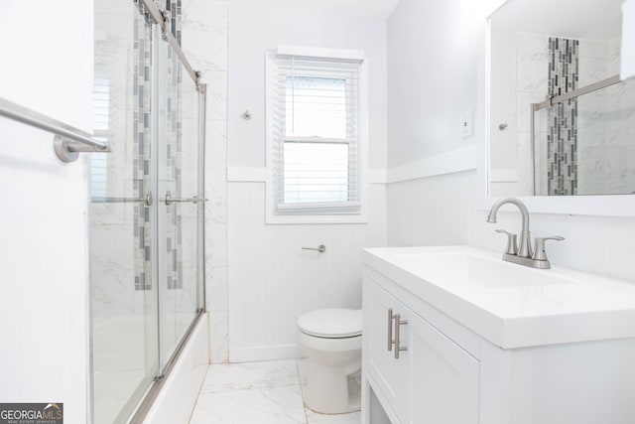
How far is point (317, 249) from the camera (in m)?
2.170
